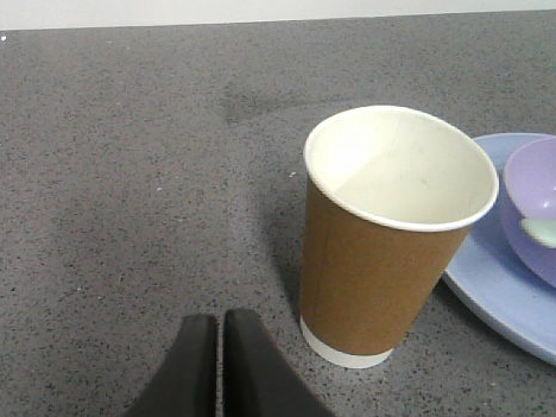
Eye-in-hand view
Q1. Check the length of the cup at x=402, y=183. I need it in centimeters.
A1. About 13.0 cm

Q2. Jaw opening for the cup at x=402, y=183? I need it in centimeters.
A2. About 7.4 cm

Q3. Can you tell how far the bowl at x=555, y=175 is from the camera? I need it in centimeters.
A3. About 41.8 cm

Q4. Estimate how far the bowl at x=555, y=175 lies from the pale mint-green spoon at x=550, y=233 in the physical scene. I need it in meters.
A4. About 0.130 m

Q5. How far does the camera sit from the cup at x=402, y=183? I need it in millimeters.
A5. About 319 mm

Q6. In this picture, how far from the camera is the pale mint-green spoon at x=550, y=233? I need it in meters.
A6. About 0.310 m

